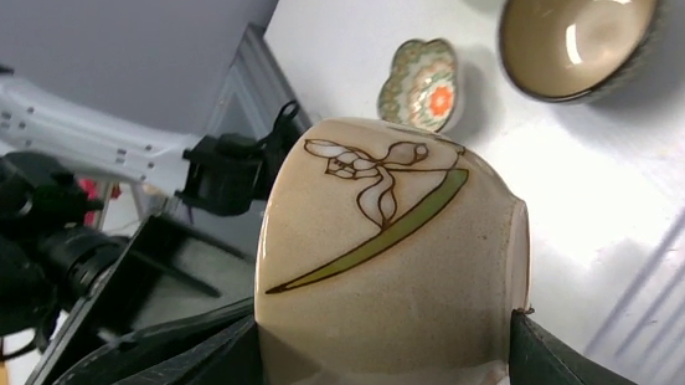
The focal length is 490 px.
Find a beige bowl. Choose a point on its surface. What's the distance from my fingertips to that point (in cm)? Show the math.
Where the fingertips would meet: at (389, 324), depth ≈ 14.9 cm
Beige bowl: at (392, 268), depth ≈ 12.6 cm
Forward = object depth − fingertip depth = 12.6 − 14.9 = -2.3 cm
Right of the fingertips ≈ 0.2 cm
Down from the fingertips ≈ -1.7 cm
Straight-line distance = √(forward² + right² + down²) = √((-2.3)² + 0.2² + (-1.7)²) = 2.9 cm
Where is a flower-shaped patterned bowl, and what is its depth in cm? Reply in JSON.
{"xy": [417, 97], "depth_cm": 48.1}
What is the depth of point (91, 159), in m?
0.499
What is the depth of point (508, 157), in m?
0.418
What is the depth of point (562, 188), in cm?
38.2
